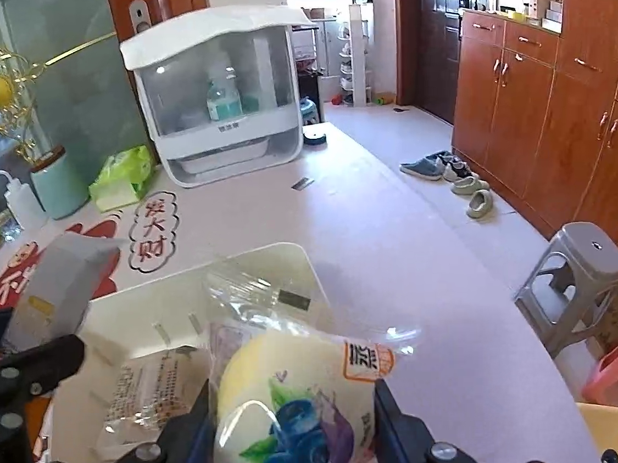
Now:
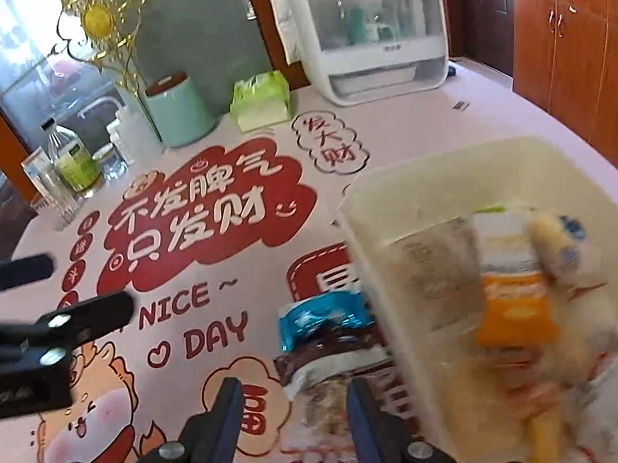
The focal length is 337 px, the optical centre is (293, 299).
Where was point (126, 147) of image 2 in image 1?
[17, 215]
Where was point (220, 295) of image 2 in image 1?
hidden
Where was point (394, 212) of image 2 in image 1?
[133, 330]
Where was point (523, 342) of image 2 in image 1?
out of view
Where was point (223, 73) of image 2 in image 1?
[104, 144]
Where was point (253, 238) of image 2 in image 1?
hidden
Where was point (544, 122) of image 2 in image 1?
[396, 198]
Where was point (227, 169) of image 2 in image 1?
hidden
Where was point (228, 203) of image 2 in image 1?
hidden
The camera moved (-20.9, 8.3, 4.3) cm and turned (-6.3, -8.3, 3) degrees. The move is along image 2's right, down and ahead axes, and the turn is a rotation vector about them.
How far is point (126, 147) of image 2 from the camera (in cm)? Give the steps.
Match in image 1: (17, 215)
Lens distortion: too large to triangulate
Estimated depth ≈ 55.8 cm
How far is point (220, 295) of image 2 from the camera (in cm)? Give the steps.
Match in image 1: hidden, so can't triangulate
Estimated depth ≈ 34.3 cm
